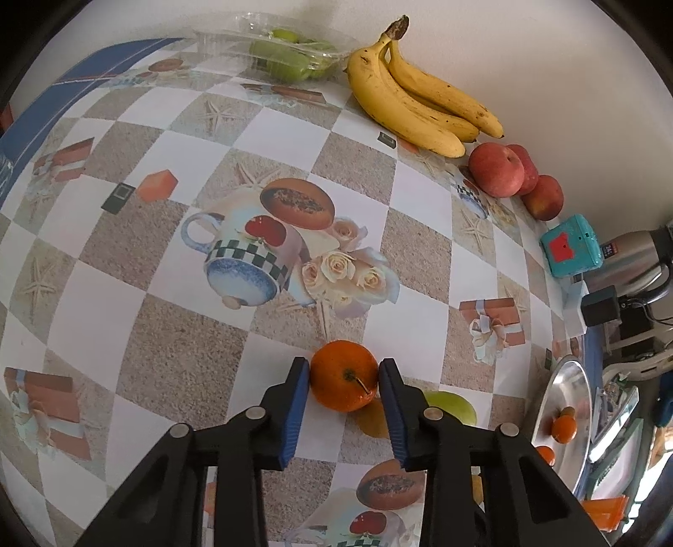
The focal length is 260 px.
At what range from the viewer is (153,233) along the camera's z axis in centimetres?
12.6

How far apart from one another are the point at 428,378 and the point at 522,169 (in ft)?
0.91

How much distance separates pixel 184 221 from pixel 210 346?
0.08m

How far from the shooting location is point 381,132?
0.23 meters

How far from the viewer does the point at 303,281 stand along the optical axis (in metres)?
0.15

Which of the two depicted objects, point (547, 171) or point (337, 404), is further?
point (547, 171)

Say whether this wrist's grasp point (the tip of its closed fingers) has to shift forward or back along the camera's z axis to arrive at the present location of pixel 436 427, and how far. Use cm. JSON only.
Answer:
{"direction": "back", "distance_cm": 6.1}

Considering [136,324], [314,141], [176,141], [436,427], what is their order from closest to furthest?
[436,427], [136,324], [176,141], [314,141]

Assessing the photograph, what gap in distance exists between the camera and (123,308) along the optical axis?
0.357ft

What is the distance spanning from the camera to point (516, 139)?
0.968 ft

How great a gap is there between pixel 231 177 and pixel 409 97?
0.23 metres

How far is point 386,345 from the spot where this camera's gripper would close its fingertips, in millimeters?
43

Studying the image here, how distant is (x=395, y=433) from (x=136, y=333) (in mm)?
138

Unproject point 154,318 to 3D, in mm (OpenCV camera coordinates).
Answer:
(-103, 12, 115)

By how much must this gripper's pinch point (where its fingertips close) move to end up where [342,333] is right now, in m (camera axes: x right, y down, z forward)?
(0.001, -0.012, 0.023)

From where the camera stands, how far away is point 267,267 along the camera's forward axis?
14.8cm

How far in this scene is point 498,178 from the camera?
0.24 meters

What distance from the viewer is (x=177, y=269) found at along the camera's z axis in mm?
128

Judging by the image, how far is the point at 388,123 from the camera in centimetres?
22.3

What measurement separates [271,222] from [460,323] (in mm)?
159

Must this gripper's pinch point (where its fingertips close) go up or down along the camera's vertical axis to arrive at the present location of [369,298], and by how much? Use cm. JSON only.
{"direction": "up", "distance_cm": 3.3}

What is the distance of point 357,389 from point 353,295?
64 millimetres

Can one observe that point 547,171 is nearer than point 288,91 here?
No

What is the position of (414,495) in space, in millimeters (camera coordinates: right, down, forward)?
(51, 139, 136)

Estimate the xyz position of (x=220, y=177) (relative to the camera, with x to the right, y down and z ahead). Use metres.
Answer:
(-0.084, -0.082, 0.152)

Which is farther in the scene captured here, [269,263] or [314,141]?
[314,141]

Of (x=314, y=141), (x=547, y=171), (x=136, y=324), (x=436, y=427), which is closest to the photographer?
(x=436, y=427)
